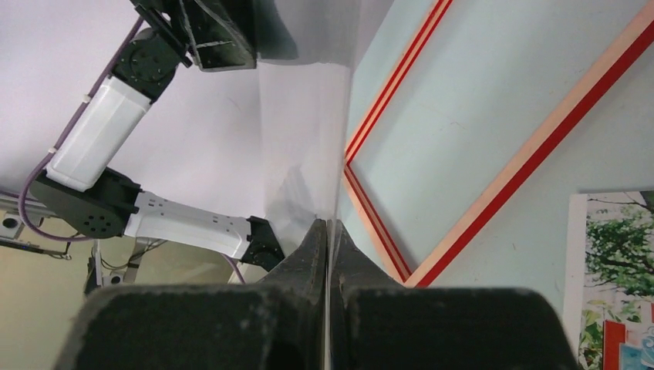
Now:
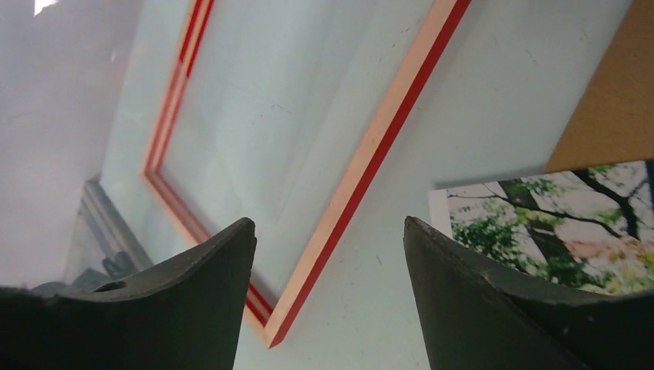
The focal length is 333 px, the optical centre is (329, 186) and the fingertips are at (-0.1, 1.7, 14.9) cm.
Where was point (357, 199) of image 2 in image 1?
[506, 195]
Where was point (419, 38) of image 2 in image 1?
[588, 75]
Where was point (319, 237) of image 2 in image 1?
[468, 218]
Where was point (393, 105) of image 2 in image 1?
[552, 125]
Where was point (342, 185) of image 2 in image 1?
[495, 182]
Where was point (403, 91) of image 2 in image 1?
[563, 115]
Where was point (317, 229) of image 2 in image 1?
[467, 212]
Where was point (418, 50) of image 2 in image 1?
[584, 85]
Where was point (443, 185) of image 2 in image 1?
[586, 191]
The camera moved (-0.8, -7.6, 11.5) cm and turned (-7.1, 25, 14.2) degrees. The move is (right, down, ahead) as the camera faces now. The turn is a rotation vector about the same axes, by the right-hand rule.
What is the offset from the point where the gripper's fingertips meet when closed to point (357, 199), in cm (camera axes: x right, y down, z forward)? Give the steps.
Same point in image 1: (506, 195)
Lens distortion: small
Without the rotation = (506, 195) rotated by (7.1, -25, -14.2) degrees = (341, 133)
Disparity in y = 133 - 199 = -66 px
Pixels from centre = 133 - 186 = -53 px
Depth = (focal length * move down - pixels from centre * move ahead) / disparity = (333 * (-7.6) - (-53) * 11.5) / (-66) = (-2530.8 - (-609.5)) / (-66) = -1921.3 / (-66) = 29.1 cm
Right of the camera = (x - centre x) * depth / focal length = (357 - 329) * 29.1 / 333 = 2.4 cm
Down from the camera = (y - centre y) * depth / focal length = (199 - 186) * 29.1 / 333 = 1.1 cm
Offset = (right, down, depth) - fingertips = (2.4, 1.1, 29.1) - (-0.1, 1.7, 14.9) = (2.5, -0.6, 14.2) cm
Between the fingers? no
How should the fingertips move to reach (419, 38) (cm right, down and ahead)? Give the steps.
Same point in image 1: (588, 75)
Lens distortion: small, but the shift is too small to rely on once the turn is undone
Depth by eye ≈ 23.8 cm
Right of the camera = (x - centre x) * depth / focal length = (419 - 329) * 23.8 / 333 = 6.4 cm
Down from the camera = (y - centre y) * depth / focal length = (38 - 186) * 23.8 / 333 = -10.6 cm
Offset = (right, down, depth) - fingertips = (6.4, -10.6, 23.8) - (-0.1, 1.7, 14.9) = (6.5, -12.3, 8.9) cm
Between the fingers? no
